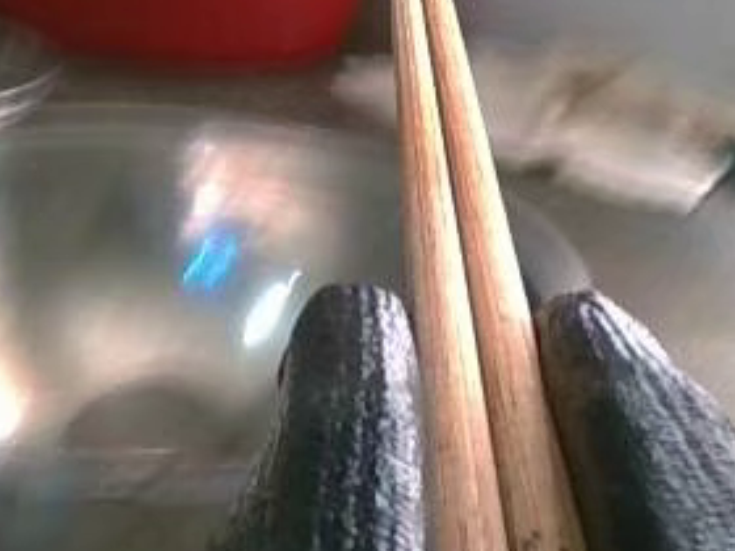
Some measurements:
Q: Can you tell how far the point at (536,363) is from the camera?
a. 9 centimeters
b. 23 centimeters
c. 14 centimeters
A: a.
Q: Less than 80 centimeters between the lens and the point at (610,129)?
a. No
b. Yes
A: b.
Q: I'd like the distance from the camera to the point at (150,295).
a. 44 centimeters
b. 23 centimeters
A: b.
Q: What distance separates the point at (610,129) from the point at (465,460)?
a. 146 centimeters
b. 49 centimeters
c. 84 centimeters
d. 28 centimeters
A: b.
Q: Give the depth of the point at (465,460) relative to the camera.
a. 17 centimeters
b. 8 centimeters
A: b.
Q: Determine whether the point at (694,195) is located at a distance greater than 100 centimeters from the camera.
a. No
b. Yes
A: a.
Q: When you look at this picture and think about how far things are from the camera, which would you say is nearer, the point at (253,345) or the point at (161,533)?
a. the point at (161,533)
b. the point at (253,345)
A: a.
